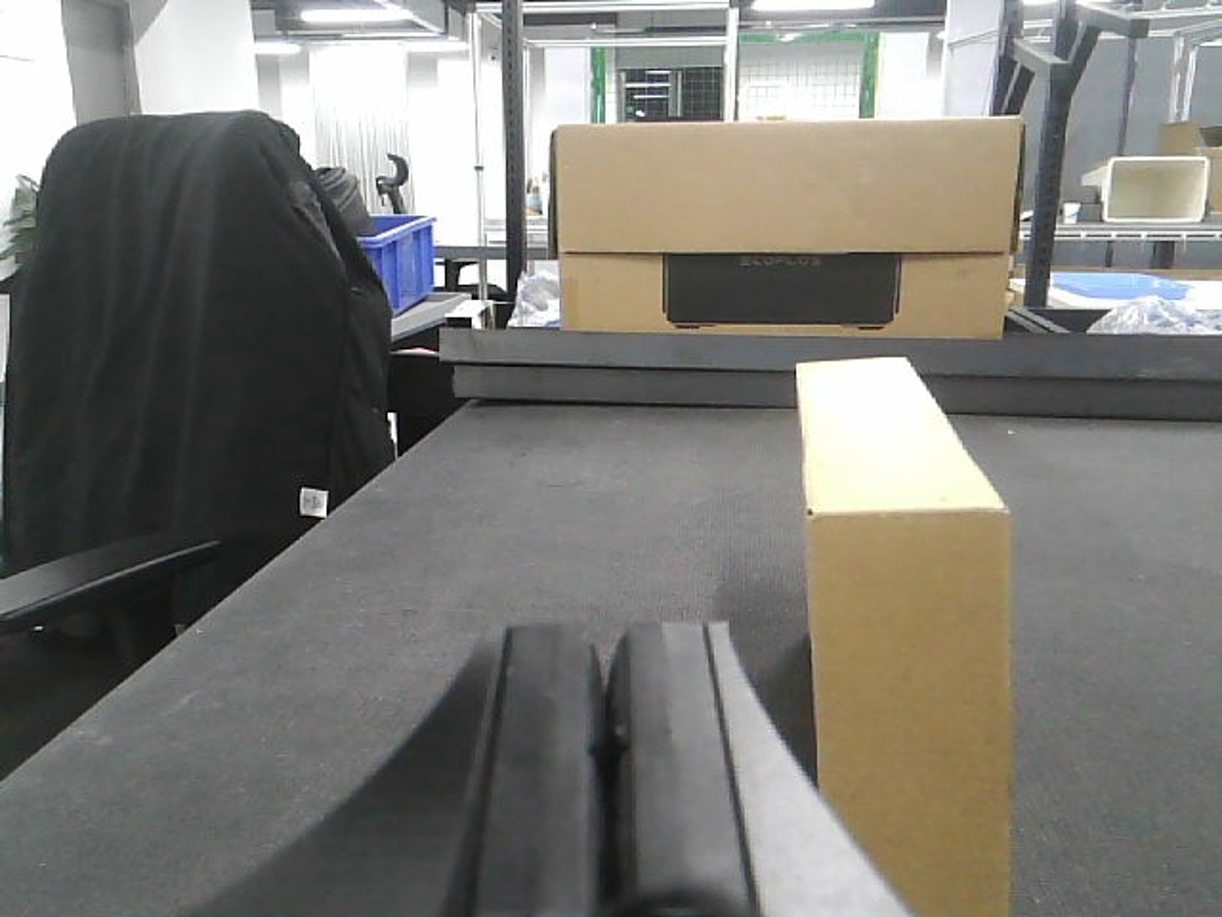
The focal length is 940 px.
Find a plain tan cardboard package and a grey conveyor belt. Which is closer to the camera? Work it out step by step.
Plain tan cardboard package: pixel (905, 520), depth ≈ 25.8 cm
Grey conveyor belt: pixel (596, 516), depth ≈ 68.1 cm
Depths: 25.8 < 68.1
Closer to the camera: plain tan cardboard package
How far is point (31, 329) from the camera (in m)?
1.168
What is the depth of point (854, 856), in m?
0.070
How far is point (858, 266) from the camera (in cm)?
95.5
